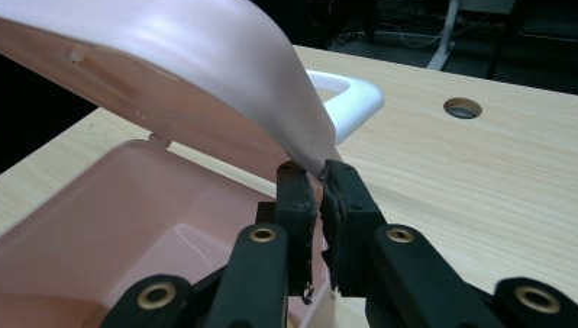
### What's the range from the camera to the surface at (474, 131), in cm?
That's 41.0cm.

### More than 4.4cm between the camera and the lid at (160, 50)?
yes

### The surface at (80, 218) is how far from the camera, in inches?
It's about 10.2in away.

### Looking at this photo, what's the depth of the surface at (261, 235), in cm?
I'd estimate 7.1cm.

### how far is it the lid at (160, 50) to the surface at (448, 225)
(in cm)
I'd say 33.0cm.

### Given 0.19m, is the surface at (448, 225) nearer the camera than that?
no

